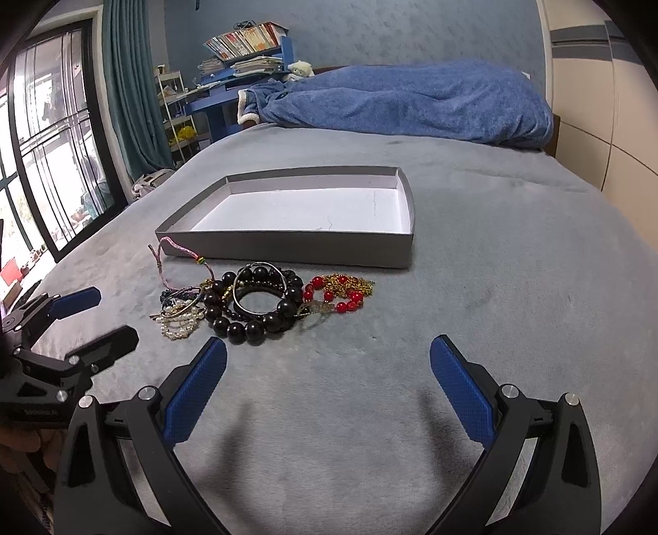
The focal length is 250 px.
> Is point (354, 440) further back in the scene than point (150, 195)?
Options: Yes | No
No
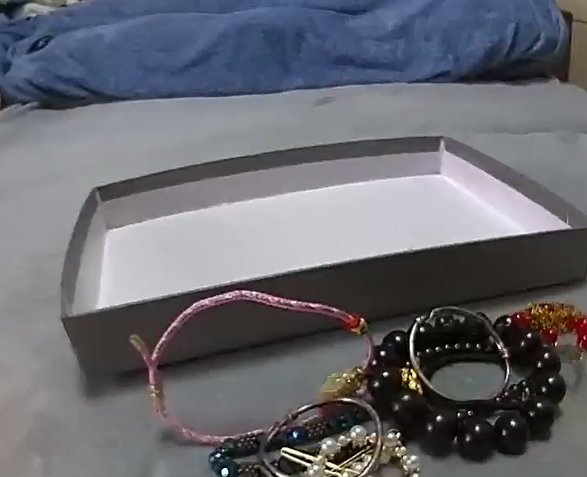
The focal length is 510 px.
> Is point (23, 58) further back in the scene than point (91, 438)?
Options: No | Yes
Yes
